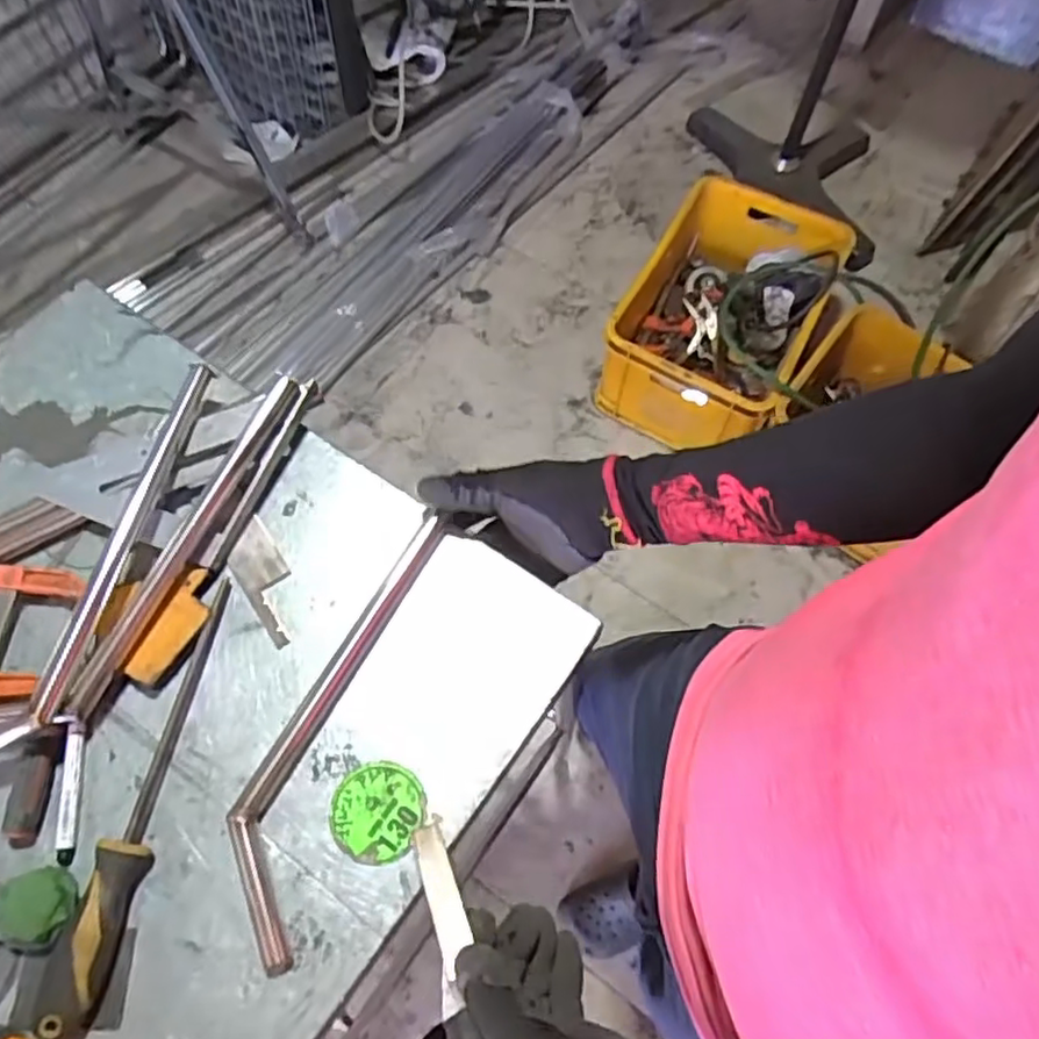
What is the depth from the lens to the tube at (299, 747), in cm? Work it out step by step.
Opposite edges: (428, 511), (264, 971)
Physical size across the view: about 36.4 cm
Apparent size = sqrt((428 - 264)^2 + (971 - 511)^2) = 488 px
Focal length: about 760 px
Depth = focal length * physical size / apparent size = 760 * 36.4 / 488 = 56.7 cm
